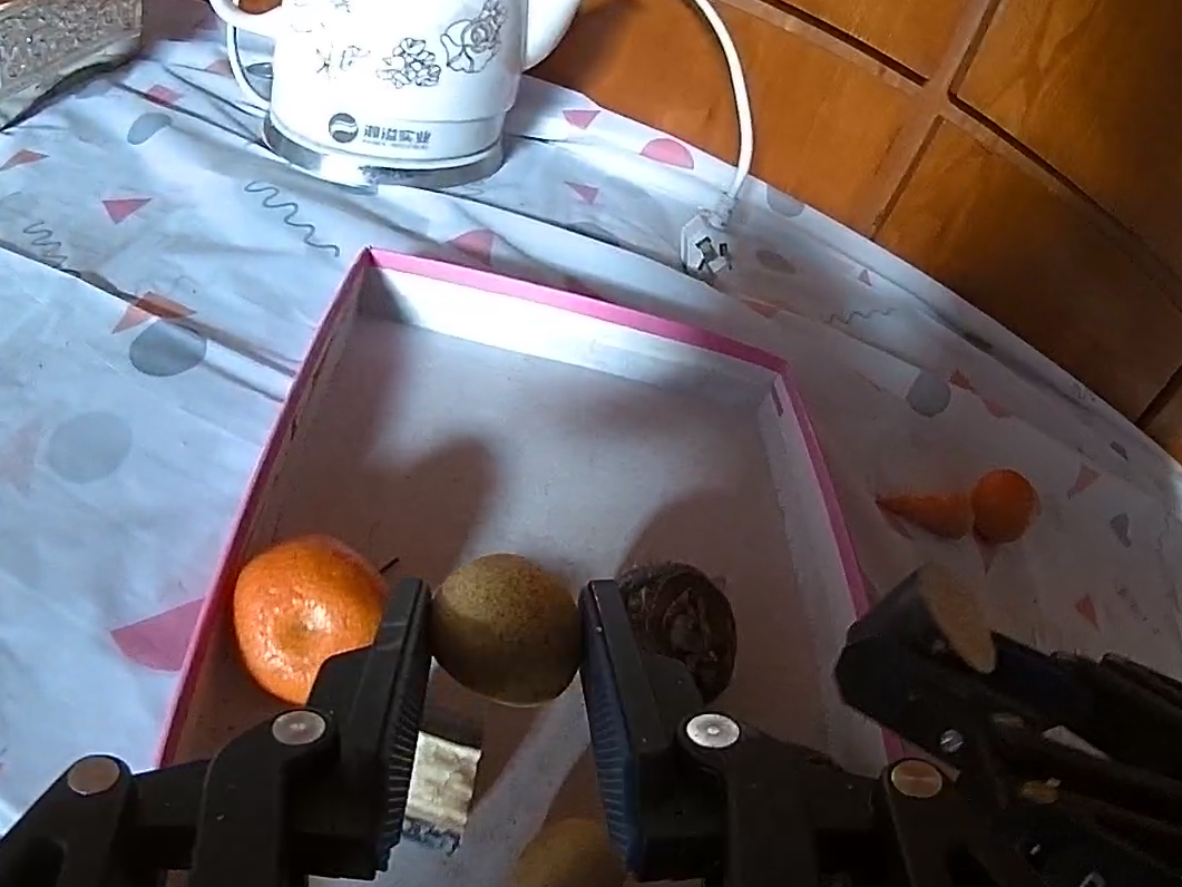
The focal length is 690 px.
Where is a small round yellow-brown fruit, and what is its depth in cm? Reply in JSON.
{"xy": [504, 633], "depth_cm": 10.6}
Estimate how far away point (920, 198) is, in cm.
43.6
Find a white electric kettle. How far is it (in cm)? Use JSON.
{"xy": [410, 19], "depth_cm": 30.4}
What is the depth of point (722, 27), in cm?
33.6
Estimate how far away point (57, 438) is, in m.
0.195
